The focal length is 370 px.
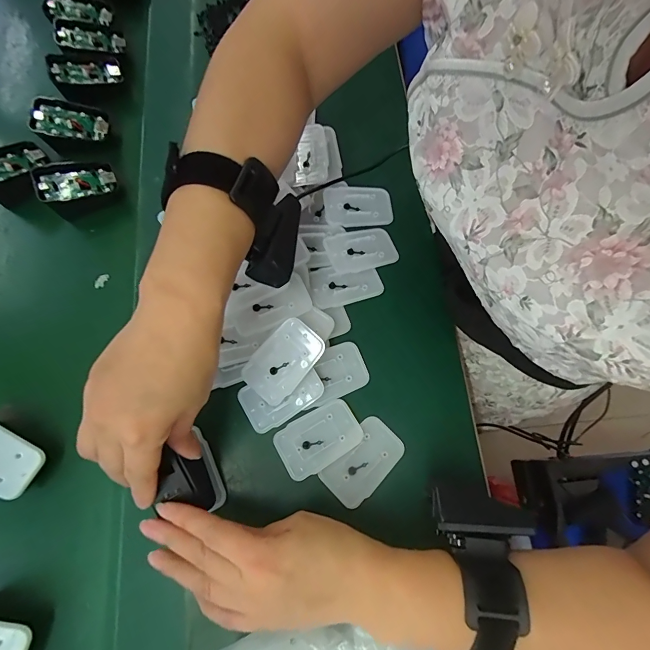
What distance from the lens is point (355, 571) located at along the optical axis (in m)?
0.221

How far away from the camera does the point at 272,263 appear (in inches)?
10.63

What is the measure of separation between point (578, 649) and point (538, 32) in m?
0.318

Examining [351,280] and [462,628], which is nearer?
[462,628]

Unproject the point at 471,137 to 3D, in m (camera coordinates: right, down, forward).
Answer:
(0.086, -0.110, 0.224)

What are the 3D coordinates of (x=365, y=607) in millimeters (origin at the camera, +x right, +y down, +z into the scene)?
(24, 170, 217)

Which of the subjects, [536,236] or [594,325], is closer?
[594,325]

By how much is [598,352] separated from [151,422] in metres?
0.236

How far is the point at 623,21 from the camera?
13.8 centimetres

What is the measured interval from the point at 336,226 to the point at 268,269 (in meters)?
0.127

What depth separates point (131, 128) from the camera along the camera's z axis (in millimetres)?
420

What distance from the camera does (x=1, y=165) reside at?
1.215 ft

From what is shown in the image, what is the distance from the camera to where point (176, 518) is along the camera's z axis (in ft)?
0.810

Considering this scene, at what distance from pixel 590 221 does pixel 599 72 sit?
2.49 inches

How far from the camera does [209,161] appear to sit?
232 mm

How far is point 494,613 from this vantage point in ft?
0.661

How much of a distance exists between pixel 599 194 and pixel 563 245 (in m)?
0.027

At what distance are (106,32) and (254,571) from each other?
0.569 m

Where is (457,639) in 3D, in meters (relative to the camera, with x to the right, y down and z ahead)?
(0.075, 0.179, 0.206)

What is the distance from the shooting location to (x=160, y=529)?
25.1cm

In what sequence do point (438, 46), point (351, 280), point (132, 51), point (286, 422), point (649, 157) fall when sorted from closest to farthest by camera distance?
point (649, 157) → point (438, 46) → point (286, 422) → point (351, 280) → point (132, 51)

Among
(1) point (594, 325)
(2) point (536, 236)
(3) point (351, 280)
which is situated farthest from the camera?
(3) point (351, 280)

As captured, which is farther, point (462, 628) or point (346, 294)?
point (346, 294)
